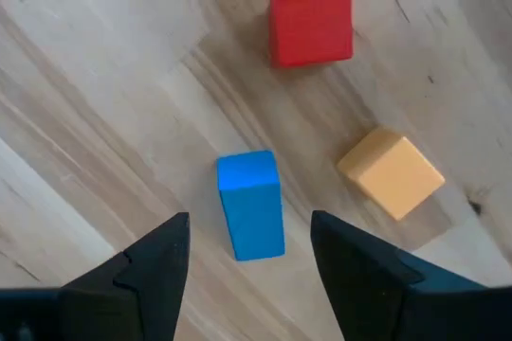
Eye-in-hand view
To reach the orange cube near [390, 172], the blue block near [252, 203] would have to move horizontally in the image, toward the right.
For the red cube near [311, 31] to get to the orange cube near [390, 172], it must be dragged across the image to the right.
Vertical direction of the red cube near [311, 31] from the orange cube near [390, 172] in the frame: up
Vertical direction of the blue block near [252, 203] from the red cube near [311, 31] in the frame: down
